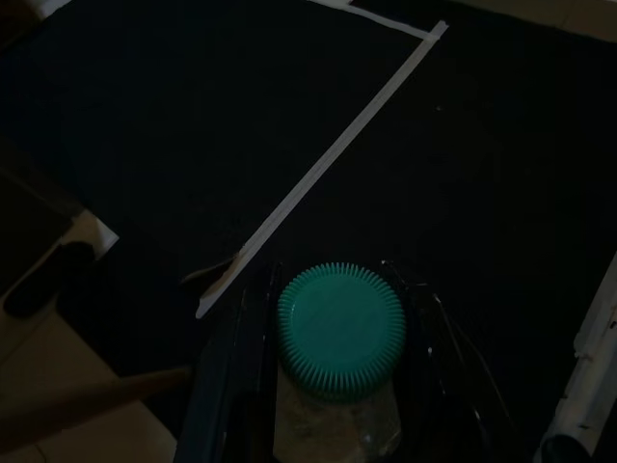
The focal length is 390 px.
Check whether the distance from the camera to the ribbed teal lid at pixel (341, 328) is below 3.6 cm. No.
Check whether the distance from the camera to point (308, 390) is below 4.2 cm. No.
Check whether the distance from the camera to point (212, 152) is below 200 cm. Yes.
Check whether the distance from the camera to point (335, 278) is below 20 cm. Yes.
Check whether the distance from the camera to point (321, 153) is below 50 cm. No.
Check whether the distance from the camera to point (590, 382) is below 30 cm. No.
